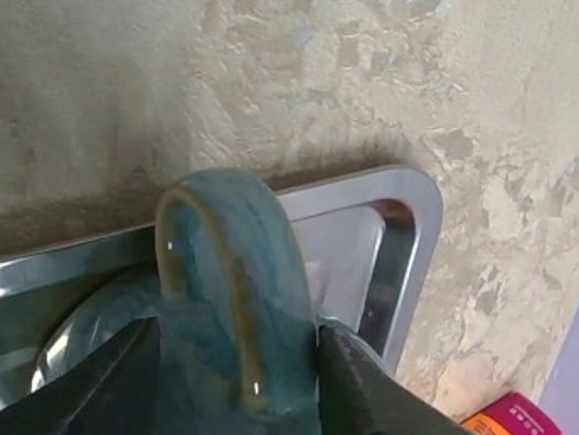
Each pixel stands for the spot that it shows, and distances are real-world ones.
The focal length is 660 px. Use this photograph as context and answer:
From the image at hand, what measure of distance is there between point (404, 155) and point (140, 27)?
11.2cm

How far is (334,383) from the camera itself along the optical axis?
0.111m

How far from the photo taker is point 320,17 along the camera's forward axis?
0.181 m

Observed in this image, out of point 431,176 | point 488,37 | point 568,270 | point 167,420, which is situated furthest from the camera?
point 568,270

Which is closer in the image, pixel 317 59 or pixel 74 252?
pixel 74 252

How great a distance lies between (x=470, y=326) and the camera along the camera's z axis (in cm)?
33.4

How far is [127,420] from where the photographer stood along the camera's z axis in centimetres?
11.0

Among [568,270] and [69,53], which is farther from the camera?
[568,270]

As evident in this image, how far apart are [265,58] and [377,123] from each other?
5.4 cm

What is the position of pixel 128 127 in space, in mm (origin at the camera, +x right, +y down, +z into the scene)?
(-41, -23, 165)

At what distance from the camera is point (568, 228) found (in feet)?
1.107

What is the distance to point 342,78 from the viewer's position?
19.6cm

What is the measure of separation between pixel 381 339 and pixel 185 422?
14.9 centimetres

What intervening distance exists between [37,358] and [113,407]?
9.6 cm

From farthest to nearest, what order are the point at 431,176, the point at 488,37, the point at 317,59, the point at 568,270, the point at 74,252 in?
the point at 568,270 > the point at 431,176 > the point at 488,37 > the point at 317,59 > the point at 74,252

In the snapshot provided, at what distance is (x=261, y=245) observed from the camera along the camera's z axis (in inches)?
5.09

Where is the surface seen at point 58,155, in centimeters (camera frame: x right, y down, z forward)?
(-5.6, -1.5, 15.8)

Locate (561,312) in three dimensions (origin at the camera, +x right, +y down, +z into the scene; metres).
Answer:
(0.162, 0.057, 0.392)

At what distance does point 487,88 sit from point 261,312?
0.489 feet

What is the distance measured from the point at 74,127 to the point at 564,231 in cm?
26.5

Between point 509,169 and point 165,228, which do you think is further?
point 509,169

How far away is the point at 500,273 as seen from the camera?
1.056ft

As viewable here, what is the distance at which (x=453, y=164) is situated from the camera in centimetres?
25.1
